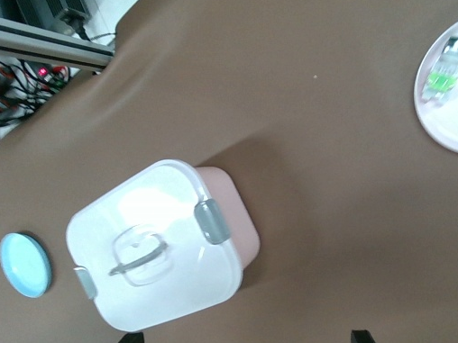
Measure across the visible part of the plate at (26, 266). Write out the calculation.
True size ≈ 18.6 cm
Edge pixels: (10, 233), (41, 295)
Size in pixels = √((41 − 10)² + (295 − 233)²) = 69 px
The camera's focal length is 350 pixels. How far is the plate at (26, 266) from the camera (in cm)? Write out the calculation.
Depth = focal length × true size ÷ size in pixels = 350 × 18.6 ÷ 69 = 94.3 cm
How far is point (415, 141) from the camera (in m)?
0.52
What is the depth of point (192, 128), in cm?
66.2
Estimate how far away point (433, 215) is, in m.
0.53
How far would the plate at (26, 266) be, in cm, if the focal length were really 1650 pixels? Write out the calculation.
Depth = focal length × true size ÷ size in pixels = 1650 × 18.6 ÷ 69 = 444.8 cm
